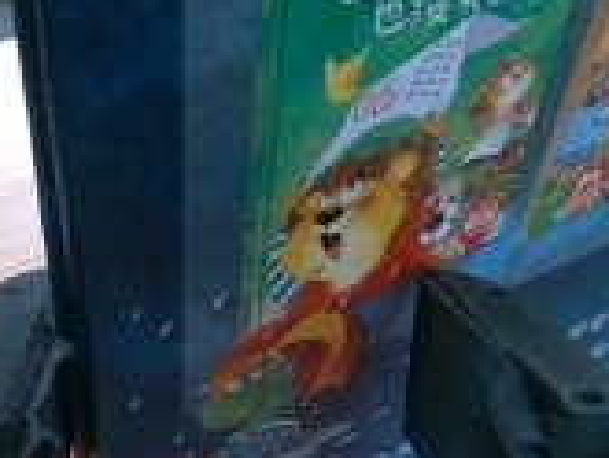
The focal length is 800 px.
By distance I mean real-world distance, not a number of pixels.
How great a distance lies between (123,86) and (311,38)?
1.9cm

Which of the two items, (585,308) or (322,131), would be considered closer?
(322,131)

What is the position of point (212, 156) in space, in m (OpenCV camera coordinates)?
(-0.009, -0.007, 0.077)

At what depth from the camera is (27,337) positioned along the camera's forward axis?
0.077m

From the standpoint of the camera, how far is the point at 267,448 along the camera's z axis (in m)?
0.108

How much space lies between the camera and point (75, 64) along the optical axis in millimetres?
64

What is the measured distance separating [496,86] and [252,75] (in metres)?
0.034

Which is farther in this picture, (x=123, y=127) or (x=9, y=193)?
(x=9, y=193)

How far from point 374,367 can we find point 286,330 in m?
0.024

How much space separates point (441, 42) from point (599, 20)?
25 millimetres

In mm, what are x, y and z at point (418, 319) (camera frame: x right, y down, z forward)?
(14, 12, 105)

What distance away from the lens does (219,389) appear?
0.306ft

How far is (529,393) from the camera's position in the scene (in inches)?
3.17

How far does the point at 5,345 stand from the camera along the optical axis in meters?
0.075

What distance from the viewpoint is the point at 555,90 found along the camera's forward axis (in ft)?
0.338

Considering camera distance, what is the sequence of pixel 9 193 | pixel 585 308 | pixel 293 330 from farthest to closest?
pixel 9 193
pixel 585 308
pixel 293 330

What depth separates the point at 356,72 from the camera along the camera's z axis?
0.270 ft

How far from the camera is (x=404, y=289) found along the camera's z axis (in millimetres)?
106

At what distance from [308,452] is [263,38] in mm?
66

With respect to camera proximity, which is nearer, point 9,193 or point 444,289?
point 444,289

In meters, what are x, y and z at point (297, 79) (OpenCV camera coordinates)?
(-0.001, -0.014, 0.078)

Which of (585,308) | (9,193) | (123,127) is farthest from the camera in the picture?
(9,193)
